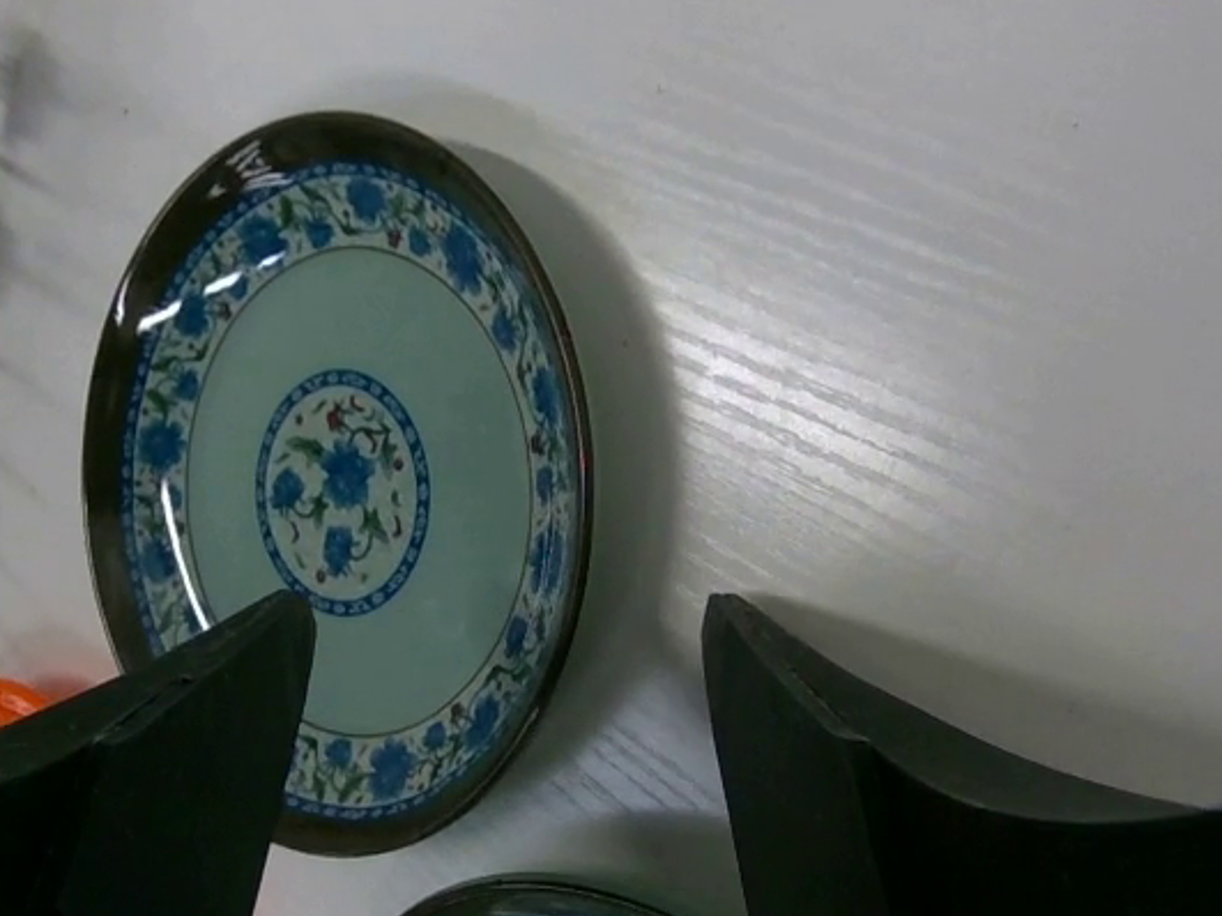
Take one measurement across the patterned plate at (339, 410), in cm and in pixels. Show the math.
Real size ≈ 14.8 cm
Edge pixels: (338, 116), (338, 852)
Size in the image = 852 − 116 = 736 px
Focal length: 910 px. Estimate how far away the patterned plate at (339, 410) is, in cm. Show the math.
Distance from the camera = focal length × real size ÷ size in the image = 910 × 14.8 ÷ 736 = 18.3 cm
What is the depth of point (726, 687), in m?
0.13
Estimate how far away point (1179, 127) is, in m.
0.11
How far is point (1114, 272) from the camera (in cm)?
11.9
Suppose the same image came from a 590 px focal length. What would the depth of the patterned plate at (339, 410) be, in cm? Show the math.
Distance from the camera = focal length × real size ÷ size in the image = 590 × 14.8 ÷ 736 = 11.9 cm
